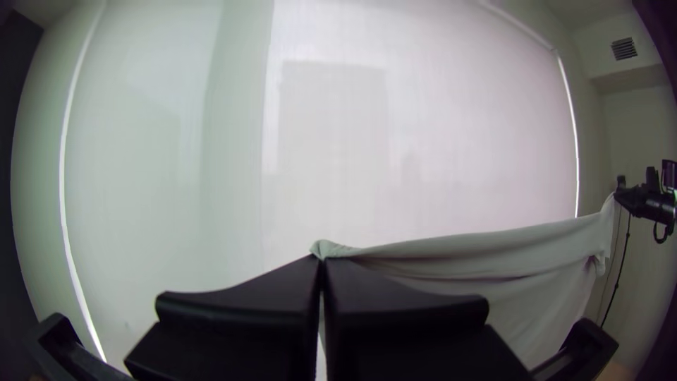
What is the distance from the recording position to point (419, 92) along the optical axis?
48.3 centimetres

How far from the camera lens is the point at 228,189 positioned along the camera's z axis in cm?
44.5

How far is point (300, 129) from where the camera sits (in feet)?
1.497

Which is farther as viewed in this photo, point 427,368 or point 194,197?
point 194,197

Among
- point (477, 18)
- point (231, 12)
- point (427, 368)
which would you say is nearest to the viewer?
point (427, 368)

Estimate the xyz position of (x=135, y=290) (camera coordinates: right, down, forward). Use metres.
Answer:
(-0.456, 0.237, 0.428)

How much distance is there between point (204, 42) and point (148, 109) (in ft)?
0.612

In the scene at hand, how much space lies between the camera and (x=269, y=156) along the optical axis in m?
0.452

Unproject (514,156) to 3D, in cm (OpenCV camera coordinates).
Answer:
(55.7, -10.6, 54.3)

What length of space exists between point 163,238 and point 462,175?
0.691m

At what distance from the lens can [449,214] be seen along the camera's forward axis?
0.516m

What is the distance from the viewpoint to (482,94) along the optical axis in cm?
50.5

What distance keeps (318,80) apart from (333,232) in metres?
0.303

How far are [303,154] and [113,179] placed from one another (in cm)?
44.4

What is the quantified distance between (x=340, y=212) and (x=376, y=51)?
0.354m

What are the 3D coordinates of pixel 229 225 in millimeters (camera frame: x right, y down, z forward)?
(-182, 63, 450)

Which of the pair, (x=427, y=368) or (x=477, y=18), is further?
(x=477, y=18)

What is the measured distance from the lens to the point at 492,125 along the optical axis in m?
0.523

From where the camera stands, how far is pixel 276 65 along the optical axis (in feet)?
1.410

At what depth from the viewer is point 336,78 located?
45.3cm

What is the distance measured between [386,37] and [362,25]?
0.200ft

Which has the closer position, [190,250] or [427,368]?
[427,368]

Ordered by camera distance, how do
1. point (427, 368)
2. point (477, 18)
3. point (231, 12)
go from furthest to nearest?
1. point (477, 18)
2. point (231, 12)
3. point (427, 368)
